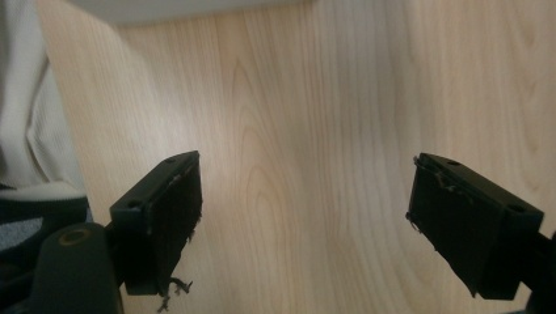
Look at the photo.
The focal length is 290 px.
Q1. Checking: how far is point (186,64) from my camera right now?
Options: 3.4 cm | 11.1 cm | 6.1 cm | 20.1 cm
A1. 20.1 cm

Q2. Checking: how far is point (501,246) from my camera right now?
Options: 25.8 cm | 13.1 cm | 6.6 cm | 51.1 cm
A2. 6.6 cm

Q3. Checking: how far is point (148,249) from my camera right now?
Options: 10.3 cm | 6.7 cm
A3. 6.7 cm

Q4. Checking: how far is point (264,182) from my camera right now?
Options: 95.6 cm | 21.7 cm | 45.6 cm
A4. 21.7 cm

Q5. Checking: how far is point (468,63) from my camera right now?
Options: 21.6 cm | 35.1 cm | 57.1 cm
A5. 21.6 cm

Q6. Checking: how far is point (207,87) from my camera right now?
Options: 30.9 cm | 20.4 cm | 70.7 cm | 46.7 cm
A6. 20.4 cm

